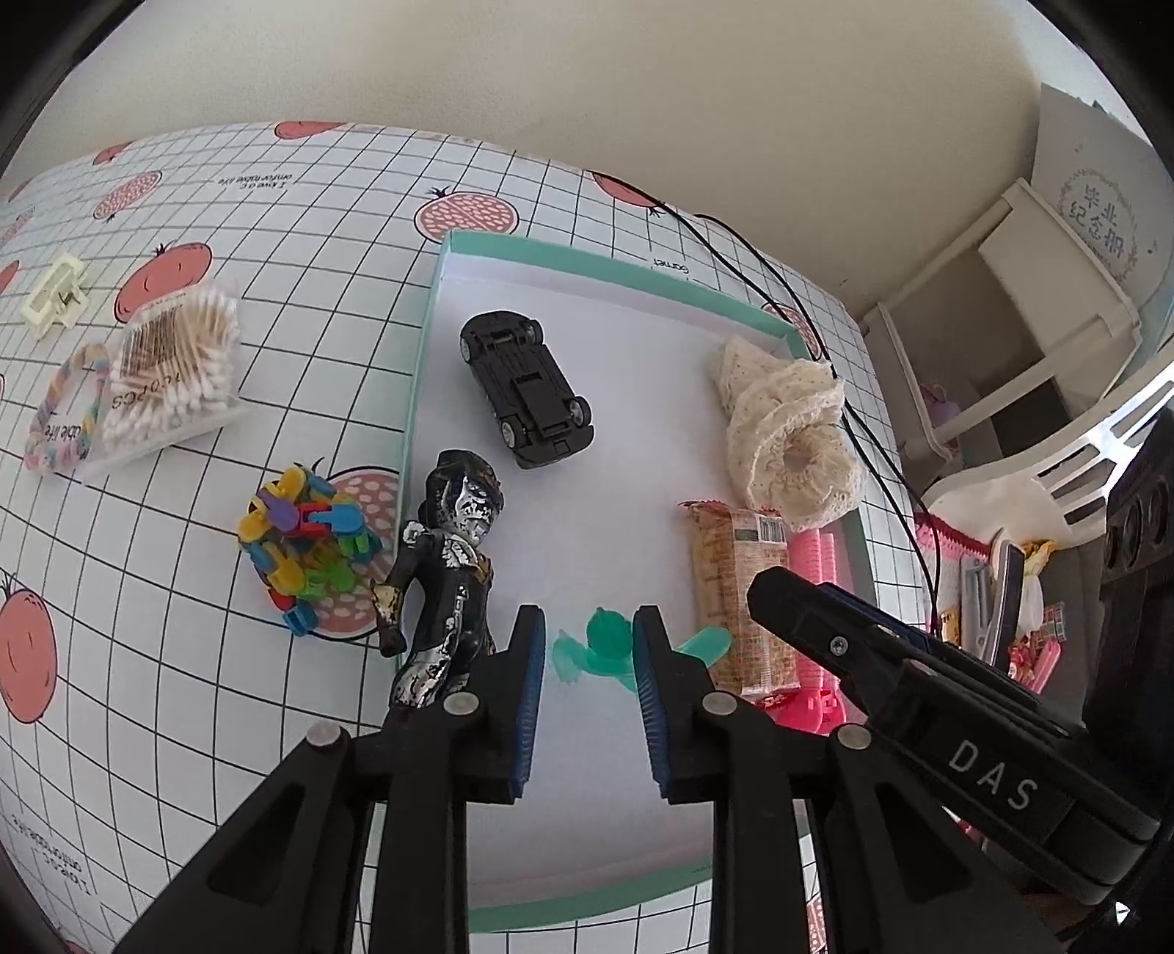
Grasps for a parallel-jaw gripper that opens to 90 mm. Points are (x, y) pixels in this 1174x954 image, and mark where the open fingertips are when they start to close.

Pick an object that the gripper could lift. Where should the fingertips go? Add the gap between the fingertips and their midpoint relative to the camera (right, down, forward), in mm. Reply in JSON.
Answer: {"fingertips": [[252, 601], [369, 487]], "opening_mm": 61, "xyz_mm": [-97, 13, 137]}

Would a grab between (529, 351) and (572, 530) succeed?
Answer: No

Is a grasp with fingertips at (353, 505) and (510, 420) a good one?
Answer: No

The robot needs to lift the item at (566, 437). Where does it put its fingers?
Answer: [[432, 414], [573, 361]]

